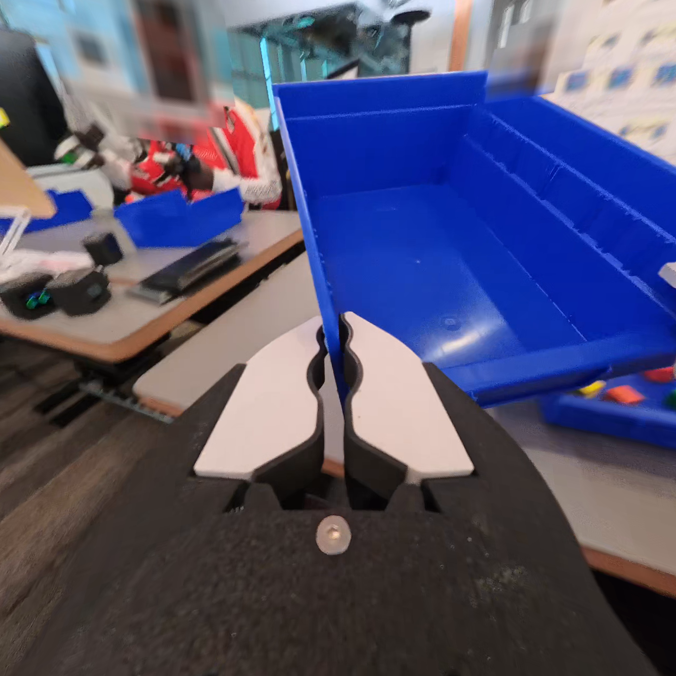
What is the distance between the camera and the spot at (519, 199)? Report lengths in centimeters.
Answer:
The camera is separated from the spot at (519, 199) by 25.1 centimeters.
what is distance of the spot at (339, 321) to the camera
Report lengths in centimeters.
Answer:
The z-distance from the camera to the spot at (339, 321) is 12.2 centimeters.
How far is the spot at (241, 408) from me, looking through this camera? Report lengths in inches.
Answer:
The spot at (241, 408) appears at a camera distance of 3.1 inches.
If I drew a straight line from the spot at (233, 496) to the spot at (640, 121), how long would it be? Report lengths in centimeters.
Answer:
Going straight from the spot at (233, 496) to the spot at (640, 121) covers 72.3 centimeters.
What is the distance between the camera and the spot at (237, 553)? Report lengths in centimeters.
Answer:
From where the picture was taken, the spot at (237, 553) is about 4.7 centimeters away.
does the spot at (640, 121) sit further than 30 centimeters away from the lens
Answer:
Yes
